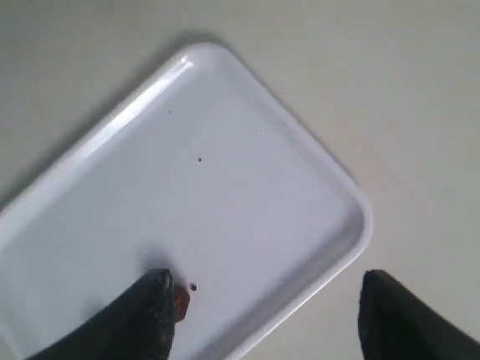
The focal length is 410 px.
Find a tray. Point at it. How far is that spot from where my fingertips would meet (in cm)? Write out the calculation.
Where the fingertips would meet: pixel (264, 294), depth ≈ 12.0 cm
Tray: pixel (250, 209), depth ≈ 28.5 cm
Forward = object depth - fingertip depth = 28.5 - 12.0 = 16.5 cm
Right of the fingertips ≈ -1.0 cm
Down from the fingertips ≈ -1.4 cm
Distance = √(forward² + right² + down²) = √(16.5² + (-1.0)² + (-1.4)²) = 16.6 cm
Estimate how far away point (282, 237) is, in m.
0.279
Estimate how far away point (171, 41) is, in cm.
31.5
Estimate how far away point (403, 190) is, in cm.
27.7
